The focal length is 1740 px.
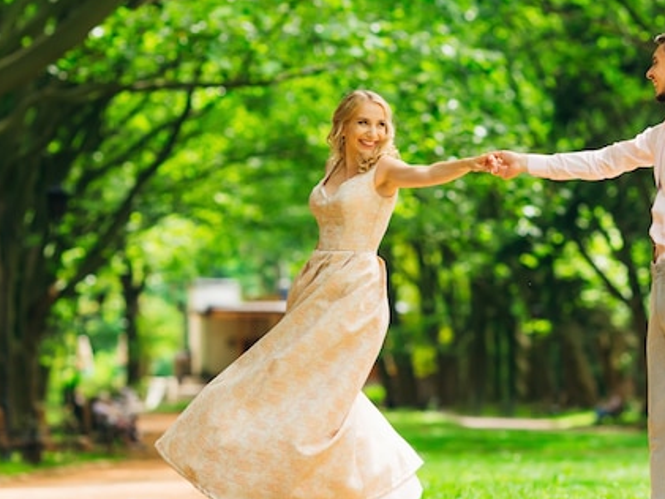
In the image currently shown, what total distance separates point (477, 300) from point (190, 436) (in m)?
36.8

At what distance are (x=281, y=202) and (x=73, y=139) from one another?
46.2 ft

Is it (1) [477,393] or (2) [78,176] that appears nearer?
(2) [78,176]

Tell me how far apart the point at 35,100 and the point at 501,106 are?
21.8ft

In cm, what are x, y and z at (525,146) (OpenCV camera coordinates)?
(277, -149, 2493)

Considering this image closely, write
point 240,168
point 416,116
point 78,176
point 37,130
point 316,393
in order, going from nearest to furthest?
point 316,393
point 416,116
point 37,130
point 78,176
point 240,168

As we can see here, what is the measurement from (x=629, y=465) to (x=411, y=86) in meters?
5.99

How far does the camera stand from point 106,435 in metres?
29.5

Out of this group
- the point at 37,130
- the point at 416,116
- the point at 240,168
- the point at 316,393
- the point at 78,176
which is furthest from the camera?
the point at 240,168

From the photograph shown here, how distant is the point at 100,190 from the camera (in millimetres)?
36490

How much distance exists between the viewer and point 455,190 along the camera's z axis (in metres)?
27.8

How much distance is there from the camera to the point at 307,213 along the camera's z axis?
41.6 metres

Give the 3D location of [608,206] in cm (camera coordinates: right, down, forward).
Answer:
(487, -77, 3056)

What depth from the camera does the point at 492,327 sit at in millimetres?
51524

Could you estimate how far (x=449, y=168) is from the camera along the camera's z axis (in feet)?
26.5

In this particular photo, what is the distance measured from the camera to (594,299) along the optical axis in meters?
47.3

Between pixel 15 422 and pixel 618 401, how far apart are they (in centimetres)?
1884

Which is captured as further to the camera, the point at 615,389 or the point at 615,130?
the point at 615,389

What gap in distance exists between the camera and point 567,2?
26950 millimetres

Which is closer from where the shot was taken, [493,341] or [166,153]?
[166,153]

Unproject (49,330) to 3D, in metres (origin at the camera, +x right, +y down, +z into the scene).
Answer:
(-6.87, 1.98, 42.28)

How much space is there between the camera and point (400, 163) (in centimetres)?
820

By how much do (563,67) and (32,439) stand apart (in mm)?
11439
